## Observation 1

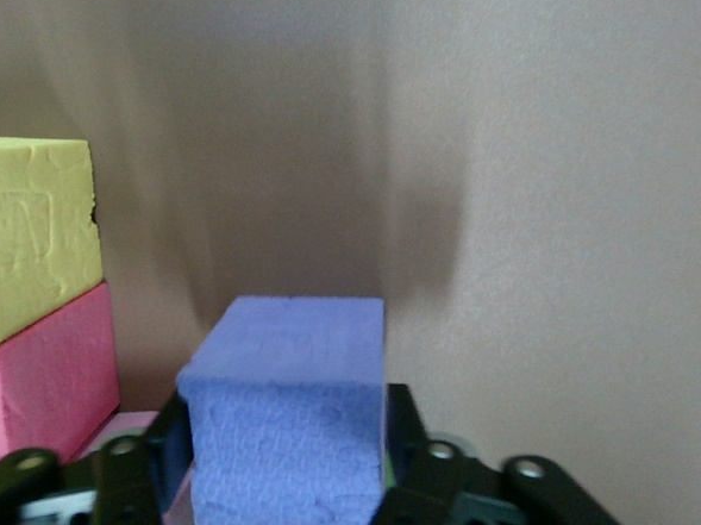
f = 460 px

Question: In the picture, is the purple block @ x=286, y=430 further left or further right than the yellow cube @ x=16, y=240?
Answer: right

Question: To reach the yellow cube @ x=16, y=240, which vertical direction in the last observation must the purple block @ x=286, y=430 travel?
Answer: up

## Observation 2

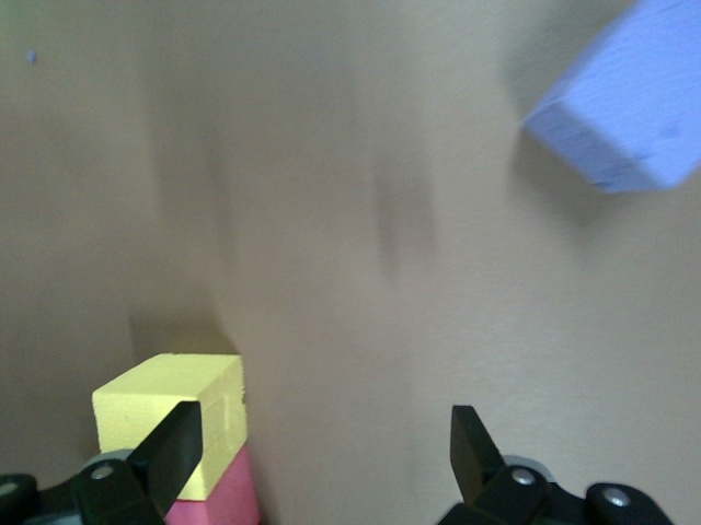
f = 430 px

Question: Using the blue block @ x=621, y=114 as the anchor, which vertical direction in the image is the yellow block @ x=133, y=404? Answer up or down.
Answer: down

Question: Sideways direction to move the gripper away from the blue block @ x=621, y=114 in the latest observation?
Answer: left

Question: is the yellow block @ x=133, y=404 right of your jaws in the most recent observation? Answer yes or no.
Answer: no

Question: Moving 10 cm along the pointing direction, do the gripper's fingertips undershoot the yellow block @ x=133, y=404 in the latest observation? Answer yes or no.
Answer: no

